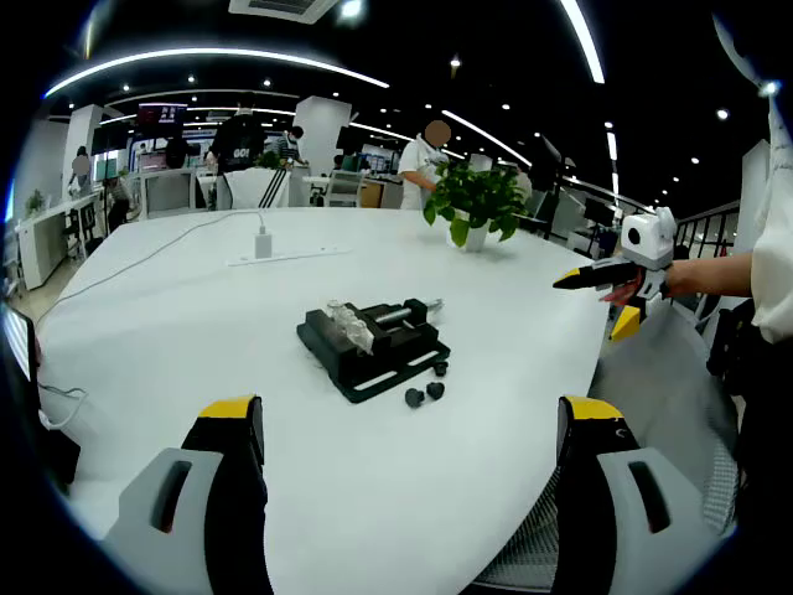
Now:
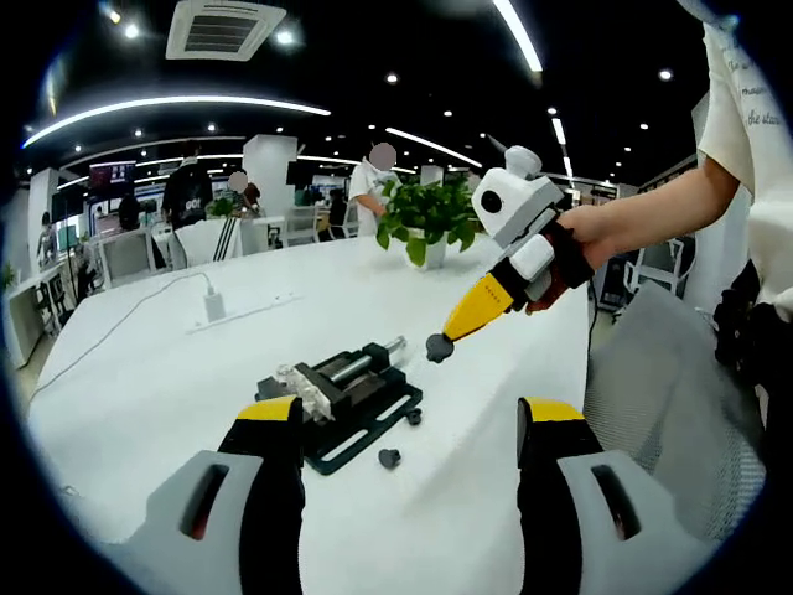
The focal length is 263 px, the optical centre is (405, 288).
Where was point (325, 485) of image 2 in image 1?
[353, 411]
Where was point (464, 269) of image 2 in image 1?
[500, 258]
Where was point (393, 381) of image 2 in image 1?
[427, 334]
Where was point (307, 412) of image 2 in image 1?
[352, 342]
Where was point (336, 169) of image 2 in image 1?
[386, 141]
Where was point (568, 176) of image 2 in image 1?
[613, 193]
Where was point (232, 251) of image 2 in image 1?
[278, 201]
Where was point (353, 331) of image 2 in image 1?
[395, 288]
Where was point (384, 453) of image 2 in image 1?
[412, 392]
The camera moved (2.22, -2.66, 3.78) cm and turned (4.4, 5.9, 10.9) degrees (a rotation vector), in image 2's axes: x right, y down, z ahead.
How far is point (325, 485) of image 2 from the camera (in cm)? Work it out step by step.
Same point in image 1: (353, 411)
Lens distortion: too large to triangulate
Depth by eye ≈ 16.8 cm
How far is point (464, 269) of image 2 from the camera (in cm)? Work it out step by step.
Same point in image 1: (500, 258)
Lens distortion: small
Corrected for the turn = (500, 258) rotated by (-4.4, -5.9, -10.9) degrees = (465, 265)
Parallax in y = 265 - 269 = -4 px, too small to triangulate
Depth by eye ≈ 91.0 cm
